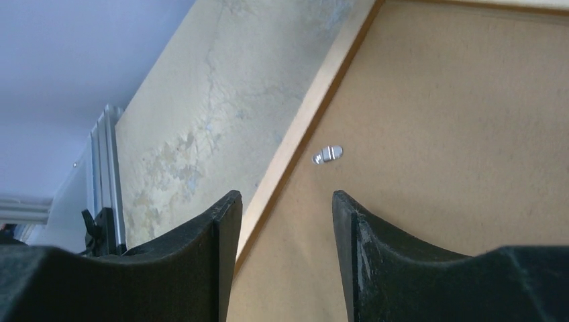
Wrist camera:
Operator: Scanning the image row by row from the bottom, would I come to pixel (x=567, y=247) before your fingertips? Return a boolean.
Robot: True.
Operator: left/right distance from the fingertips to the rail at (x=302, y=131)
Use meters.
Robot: The side offset from the fingertips to the rail at (x=302, y=131) works out to 0.010 m to the right.
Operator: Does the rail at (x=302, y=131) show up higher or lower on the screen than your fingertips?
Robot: The rail at (x=302, y=131) is higher in the photo.
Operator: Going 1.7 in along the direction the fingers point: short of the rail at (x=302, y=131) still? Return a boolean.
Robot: true
